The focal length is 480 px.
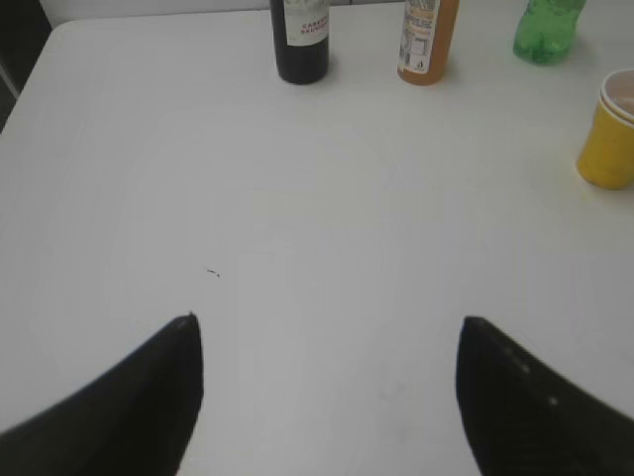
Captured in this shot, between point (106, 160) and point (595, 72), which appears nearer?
point (106, 160)

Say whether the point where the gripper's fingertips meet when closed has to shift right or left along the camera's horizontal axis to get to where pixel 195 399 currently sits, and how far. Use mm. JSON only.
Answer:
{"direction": "left", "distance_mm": 31}

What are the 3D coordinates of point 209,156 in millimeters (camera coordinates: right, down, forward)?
(-101, -62, 444)

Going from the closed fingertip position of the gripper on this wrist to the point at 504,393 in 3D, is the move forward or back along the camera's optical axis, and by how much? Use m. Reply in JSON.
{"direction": "back", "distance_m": 0.028}

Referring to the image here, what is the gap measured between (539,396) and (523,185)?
37.8 cm

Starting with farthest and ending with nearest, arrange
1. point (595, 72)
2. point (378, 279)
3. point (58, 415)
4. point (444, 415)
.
point (595, 72)
point (378, 279)
point (444, 415)
point (58, 415)

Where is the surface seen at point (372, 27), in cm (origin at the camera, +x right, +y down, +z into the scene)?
(6.3, -23.6, 58.7)

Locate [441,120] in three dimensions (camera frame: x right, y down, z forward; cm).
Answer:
(12.0, -10.2, 48.2)

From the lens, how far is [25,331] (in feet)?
1.094

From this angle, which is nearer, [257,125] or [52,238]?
[52,238]

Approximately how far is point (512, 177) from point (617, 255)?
0.341ft

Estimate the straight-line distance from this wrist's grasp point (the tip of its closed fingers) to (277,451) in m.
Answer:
0.200

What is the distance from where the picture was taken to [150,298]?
1.153 ft

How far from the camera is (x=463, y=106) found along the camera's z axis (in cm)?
49.6

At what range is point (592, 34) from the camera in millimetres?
586

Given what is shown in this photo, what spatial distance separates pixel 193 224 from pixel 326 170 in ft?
0.412

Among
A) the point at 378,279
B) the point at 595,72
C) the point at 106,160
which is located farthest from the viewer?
the point at 595,72

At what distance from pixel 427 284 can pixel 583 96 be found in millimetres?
301

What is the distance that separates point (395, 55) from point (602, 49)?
24.2cm

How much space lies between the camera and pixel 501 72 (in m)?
0.533

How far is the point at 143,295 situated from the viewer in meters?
0.353

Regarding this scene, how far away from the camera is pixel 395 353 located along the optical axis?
1.077ft

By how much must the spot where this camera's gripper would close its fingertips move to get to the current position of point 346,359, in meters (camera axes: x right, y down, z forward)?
(0.015, 0.058, 0.205)

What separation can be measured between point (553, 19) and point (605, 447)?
1.726 feet

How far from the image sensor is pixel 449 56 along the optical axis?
1.815ft

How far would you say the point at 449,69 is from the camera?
535mm
